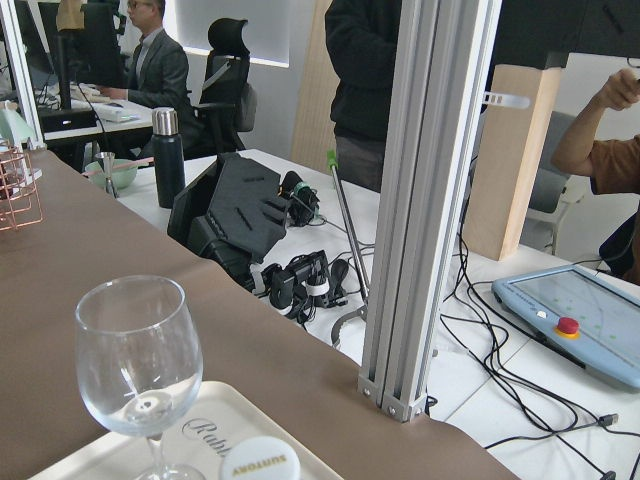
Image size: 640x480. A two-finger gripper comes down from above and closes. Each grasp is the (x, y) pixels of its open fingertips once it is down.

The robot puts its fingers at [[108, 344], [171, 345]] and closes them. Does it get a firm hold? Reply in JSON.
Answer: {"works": false, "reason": "too_narrow"}

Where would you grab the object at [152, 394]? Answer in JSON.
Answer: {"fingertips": [[58, 358], [212, 329]]}

